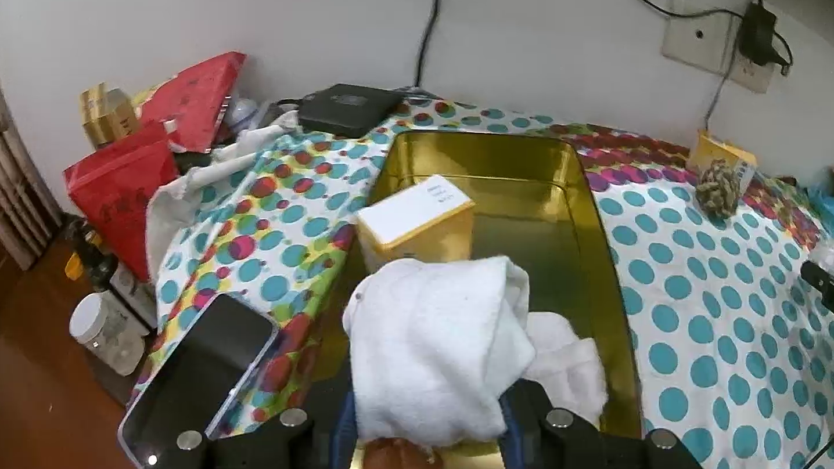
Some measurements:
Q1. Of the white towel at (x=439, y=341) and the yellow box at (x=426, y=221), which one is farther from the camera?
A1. The yellow box

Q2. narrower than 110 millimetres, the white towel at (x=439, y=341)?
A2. Yes

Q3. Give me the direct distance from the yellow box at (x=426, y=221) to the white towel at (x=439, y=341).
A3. 0.086 metres

